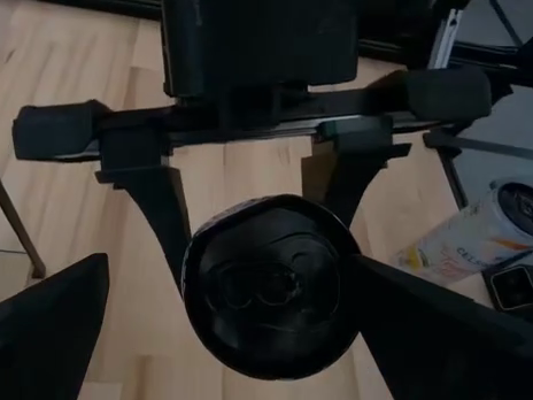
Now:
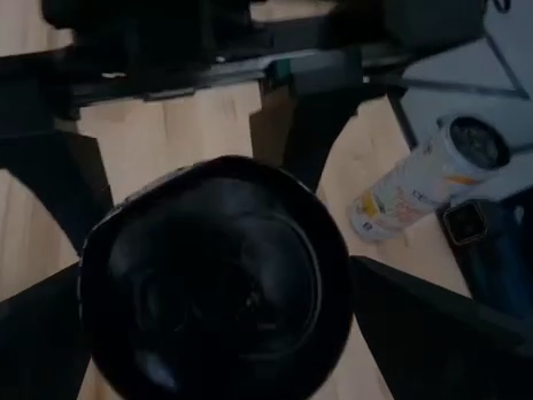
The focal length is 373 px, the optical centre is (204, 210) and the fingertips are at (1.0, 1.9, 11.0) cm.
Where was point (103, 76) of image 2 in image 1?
[197, 128]
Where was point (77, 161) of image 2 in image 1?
[174, 188]
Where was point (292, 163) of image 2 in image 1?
[331, 202]
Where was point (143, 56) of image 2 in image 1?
[230, 117]
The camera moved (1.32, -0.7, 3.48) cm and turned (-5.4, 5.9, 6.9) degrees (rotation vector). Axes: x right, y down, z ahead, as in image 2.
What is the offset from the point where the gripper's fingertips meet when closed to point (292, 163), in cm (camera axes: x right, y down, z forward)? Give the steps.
In image 1: (331, 202)
Lens distortion: small
Without the rotation = (331, 202) rotated by (5.4, -5.9, -6.9) degrees = (286, 155)
Shift in y = 155 − 163 = -8 px, too small to triangulate
Depth ≈ 12.4 cm
Right of the camera = (x − centre x) × depth / focal length = (292 − 204) × 12.4 / 373 = 2.9 cm
Down from the camera = (y − centre y) × depth / focal length = (163 − 210) × 12.4 / 373 = -1.6 cm
Offset = (right, down, depth) − fingertips = (2.9, -1.6, 12.4) − (1.0, 1.9, 11.0) = (1.9, -3.5, 1.4) cm
Between the fingers? no
